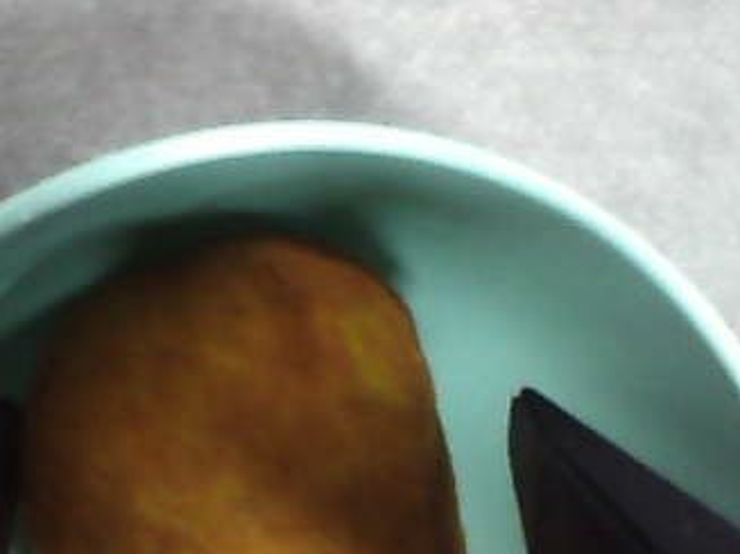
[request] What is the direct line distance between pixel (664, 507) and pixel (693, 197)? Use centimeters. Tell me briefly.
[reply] Measured point to point, pixel (664, 507) and pixel (693, 197) are 9.5 cm apart.
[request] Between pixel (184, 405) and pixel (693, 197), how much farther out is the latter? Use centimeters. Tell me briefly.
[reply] Pixel (693, 197) sits deeper in the scene than pixel (184, 405), by 7.3 cm.
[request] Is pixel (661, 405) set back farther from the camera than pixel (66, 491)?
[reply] yes
